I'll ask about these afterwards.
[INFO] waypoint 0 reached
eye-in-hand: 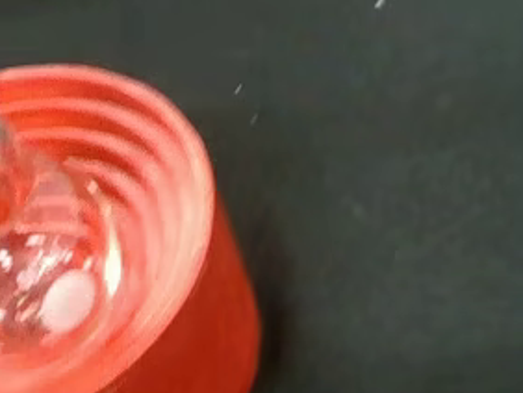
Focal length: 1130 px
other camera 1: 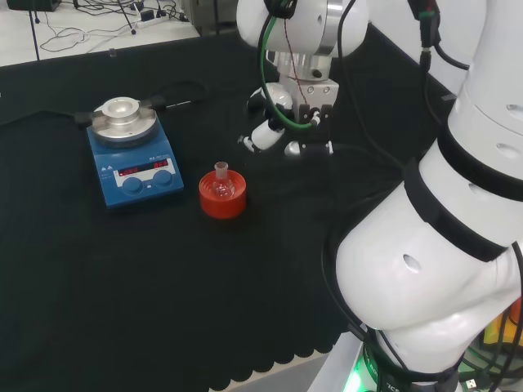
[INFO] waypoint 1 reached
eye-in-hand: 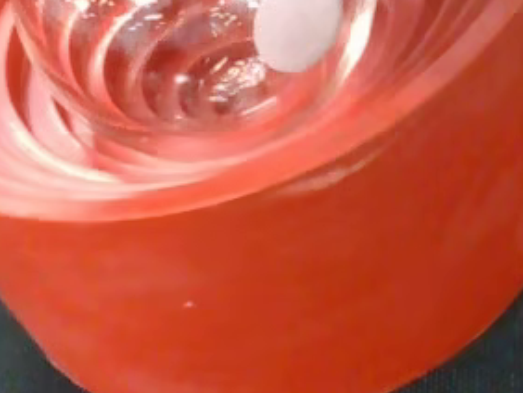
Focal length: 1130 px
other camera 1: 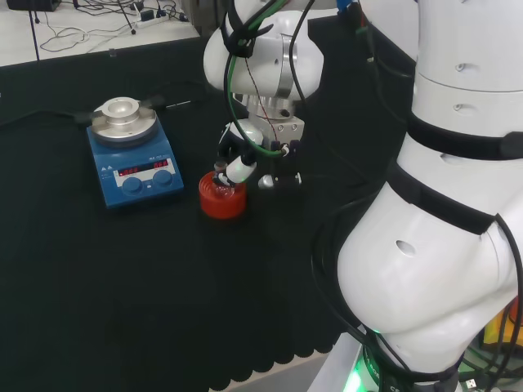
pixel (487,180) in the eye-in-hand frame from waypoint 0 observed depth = 273 millimetres.
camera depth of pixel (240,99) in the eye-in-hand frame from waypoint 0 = 303 millimetres.
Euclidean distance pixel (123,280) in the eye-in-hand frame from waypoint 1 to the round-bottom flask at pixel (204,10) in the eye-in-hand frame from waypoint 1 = 35 millimetres.
